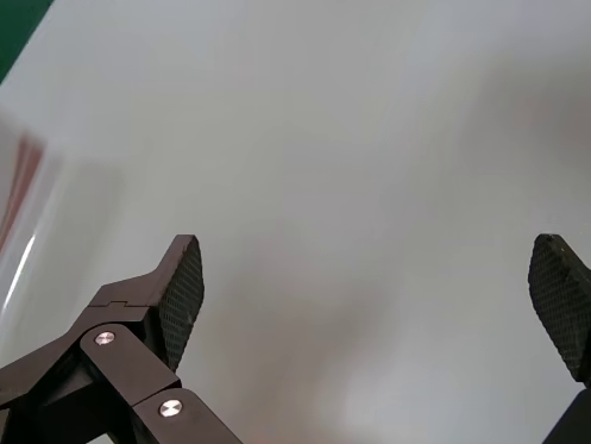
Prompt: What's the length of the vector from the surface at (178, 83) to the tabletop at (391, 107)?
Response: About 18.2 centimeters, straight-line.

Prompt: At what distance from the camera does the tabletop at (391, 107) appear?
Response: That's 44.7 centimeters.

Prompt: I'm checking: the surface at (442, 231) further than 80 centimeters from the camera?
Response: Nope

